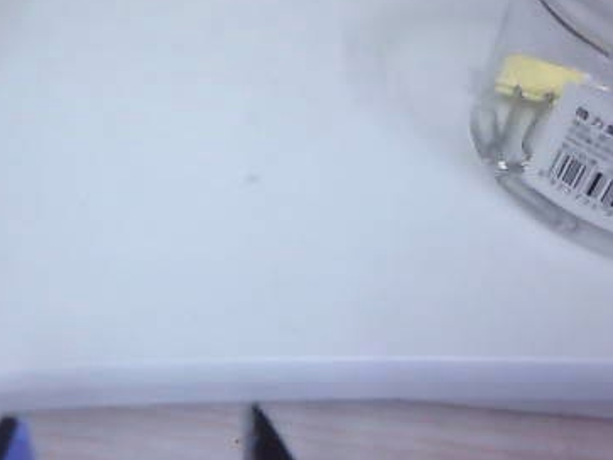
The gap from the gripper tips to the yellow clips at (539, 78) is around 16 cm.
